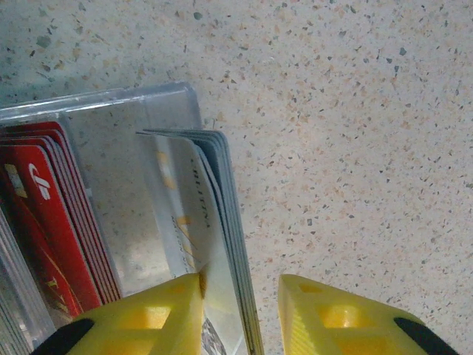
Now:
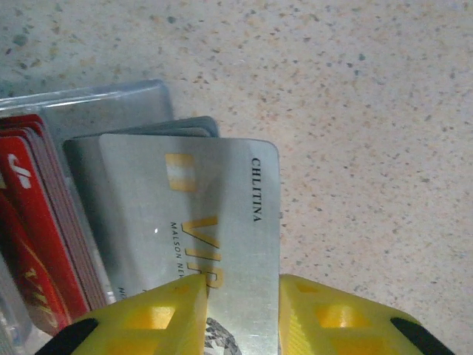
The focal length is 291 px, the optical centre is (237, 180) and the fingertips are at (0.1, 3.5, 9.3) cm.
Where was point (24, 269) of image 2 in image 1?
[47, 278]
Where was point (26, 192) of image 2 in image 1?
[46, 203]
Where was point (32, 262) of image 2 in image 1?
[54, 272]
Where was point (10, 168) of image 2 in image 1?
[30, 177]
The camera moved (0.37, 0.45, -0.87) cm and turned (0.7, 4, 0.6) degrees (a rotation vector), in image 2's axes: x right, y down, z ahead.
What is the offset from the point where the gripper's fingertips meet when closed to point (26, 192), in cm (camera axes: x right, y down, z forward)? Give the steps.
Match in image 1: (46, 203)
Lens distortion: small
Without the rotation = (46, 203) rotated by (-0.7, -4, -0.6) degrees = (16, 210)
Parallax in y = 210 - 192 = 18 px
Pixels from centre = 210 - 180 = 30 px
Depth = (focal length * move down - pixels from centre * move ahead) / parallax = (291 * 0.45 - 30 * (-0.87)) / 18 = (130.95 - (-26.1)) / 18 = 157.05 / 18 = 8.7 cm
Right of the camera = (x - centre x) * depth / focal length = (26 - 237) * 8.7 / 291 = -6.3 cm
Down from the camera = (y - centre y) * depth / focal length = (192 - 180) * 8.7 / 291 = 0.4 cm
From the fingertips = (right, down, depth) - fingertips = (-6.3, 0.4, 8.7) - (0.1, 3.5, 9.3) = (-6.4, -3.1, -0.6) cm
Would closing now pinch that exact spot? no
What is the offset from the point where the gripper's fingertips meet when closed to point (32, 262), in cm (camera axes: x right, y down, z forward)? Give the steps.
Match in image 1: (54, 272)
Lens distortion: small
Without the rotation = (54, 272) rotated by (-0.7, -4, -0.6) degrees = (25, 283)
Parallax in y = 283 - 262 = 21 px
Pixels from centre = 283 - 180 = 103 px
Depth = (focal length * move down - pixels from centre * move ahead) / parallax = (291 * 0.45 - 103 * (-0.87)) / 21 = (130.95 - (-89.61)) / 21 = 220.56 / 21 = 10.5 cm
Right of the camera = (x - centre x) * depth / focal length = (32 - 237) * 10.5 / 291 = -7.4 cm
Down from the camera = (y - centre y) * depth / focal length = (262 - 180) * 10.5 / 291 = 3.0 cm
From the fingertips = (right, down, depth) - fingertips = (-7.4, 3.0, 10.5) - (0.1, 3.5, 9.3) = (-7.5, -0.5, 1.2) cm
Would closing now pinch that exact spot? no
